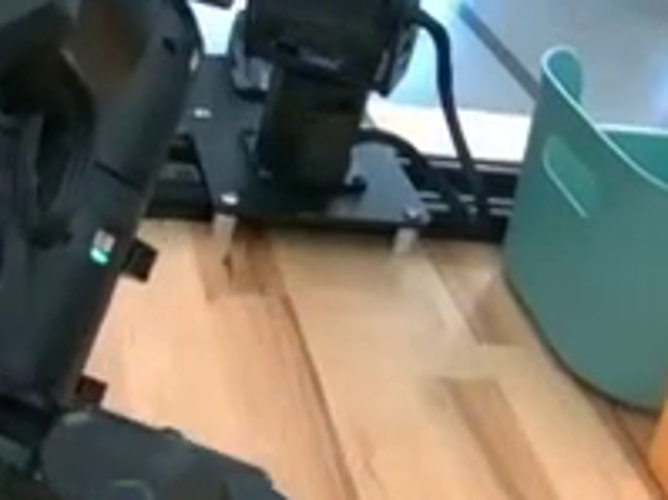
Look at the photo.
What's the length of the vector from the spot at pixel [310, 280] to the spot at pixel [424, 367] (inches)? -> Approximately 3.2 inches.
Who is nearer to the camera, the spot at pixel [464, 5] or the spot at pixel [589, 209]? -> The spot at pixel [589, 209].
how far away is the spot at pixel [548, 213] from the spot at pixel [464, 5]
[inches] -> Approximately 136.4 inches.
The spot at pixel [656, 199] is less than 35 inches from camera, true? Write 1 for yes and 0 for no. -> 1
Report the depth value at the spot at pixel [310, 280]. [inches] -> Approximately 23.5 inches.
